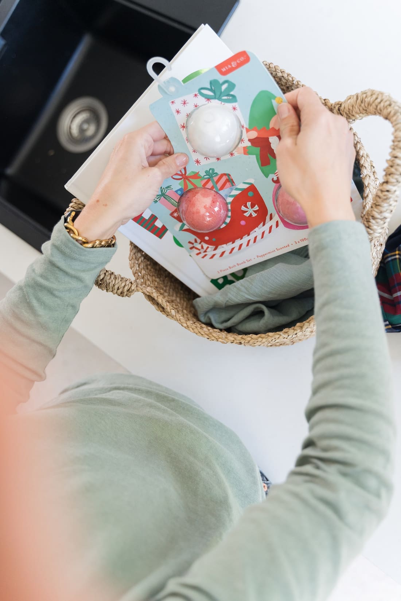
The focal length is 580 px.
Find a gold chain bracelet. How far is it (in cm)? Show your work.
Position in the image: (82, 238)
Opposite edges: (64, 223), (113, 246)
Size in pixels = sqrt((113 - 64)^2 + (246 - 223)^2) = 54 px
True size: about 6.0 cm
Distance = focal length * true size / size in pixels = 580 * 6.0 / 54 = 64.4 cm
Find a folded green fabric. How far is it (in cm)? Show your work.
Position in the image: (263, 297)
Opposite edges: (203, 322), (312, 276)
Size in pixels = sqrt((312 - 203)^2 + (322 - 276)^2) = 118 px
True size: about 15.9 cm
Distance = focal length * true size / size in pixels = 580 * 15.9 / 118 = 78.2 cm
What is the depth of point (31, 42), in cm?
99.7
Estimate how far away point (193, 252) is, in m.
0.82
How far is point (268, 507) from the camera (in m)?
0.48
